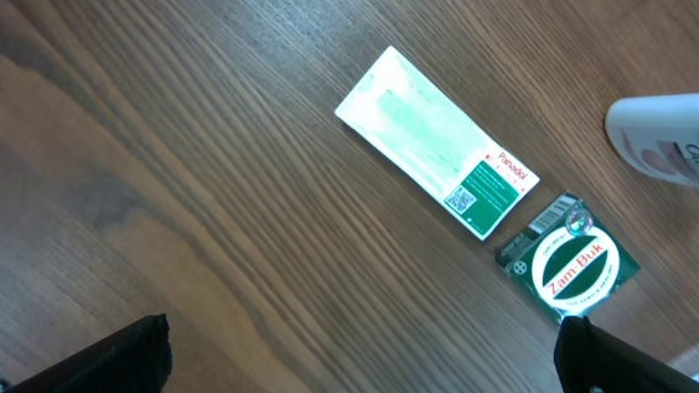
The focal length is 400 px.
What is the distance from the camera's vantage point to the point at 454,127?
0.756 feet

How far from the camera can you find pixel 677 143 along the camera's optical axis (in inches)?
7.49

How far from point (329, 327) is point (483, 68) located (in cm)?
20.4

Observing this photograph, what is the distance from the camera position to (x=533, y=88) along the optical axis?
0.25m

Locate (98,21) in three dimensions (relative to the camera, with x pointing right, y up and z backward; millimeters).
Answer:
(-159, 111, -258)

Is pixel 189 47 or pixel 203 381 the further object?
pixel 203 381

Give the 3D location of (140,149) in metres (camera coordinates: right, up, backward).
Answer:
(-0.139, 0.031, -0.271)

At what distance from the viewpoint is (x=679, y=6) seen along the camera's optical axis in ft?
0.78

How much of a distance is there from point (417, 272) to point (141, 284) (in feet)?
0.64

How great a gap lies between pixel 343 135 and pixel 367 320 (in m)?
0.13

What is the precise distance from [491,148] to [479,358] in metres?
0.16

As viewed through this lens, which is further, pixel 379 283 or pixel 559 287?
pixel 379 283

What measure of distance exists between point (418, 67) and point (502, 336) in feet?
0.64

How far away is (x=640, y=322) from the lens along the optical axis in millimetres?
275

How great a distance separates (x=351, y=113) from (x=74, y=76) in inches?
7.24

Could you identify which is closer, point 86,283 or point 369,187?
point 369,187

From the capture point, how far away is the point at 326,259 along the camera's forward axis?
0.914 feet

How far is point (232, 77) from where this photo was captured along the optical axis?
0.851 ft

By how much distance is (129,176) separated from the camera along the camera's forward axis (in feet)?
0.90

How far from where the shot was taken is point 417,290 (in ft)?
0.92

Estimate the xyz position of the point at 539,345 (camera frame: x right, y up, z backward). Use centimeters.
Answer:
(13.6, -10.7, -28.2)
